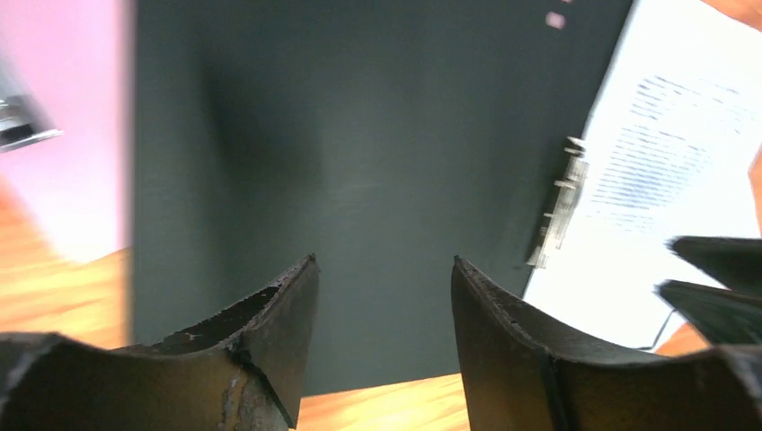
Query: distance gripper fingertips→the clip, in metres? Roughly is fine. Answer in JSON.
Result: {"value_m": 0.20}
